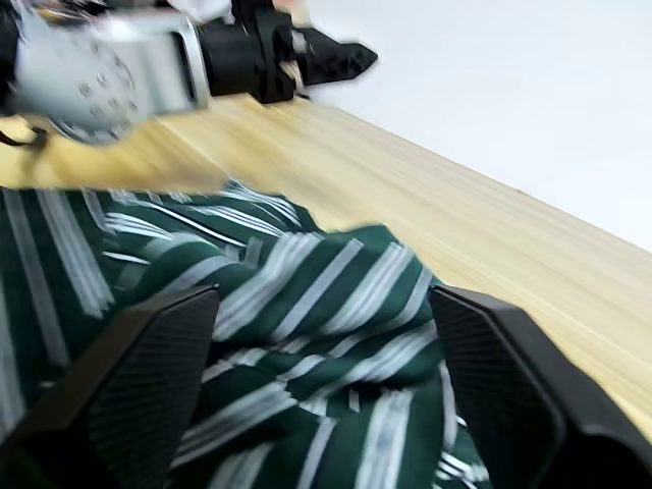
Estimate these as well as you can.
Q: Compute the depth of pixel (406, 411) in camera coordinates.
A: 5.6 inches
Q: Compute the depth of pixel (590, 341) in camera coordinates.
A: 10.7 inches
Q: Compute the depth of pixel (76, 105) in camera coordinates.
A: 8.0 inches
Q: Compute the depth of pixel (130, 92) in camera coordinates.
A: 8.6 inches
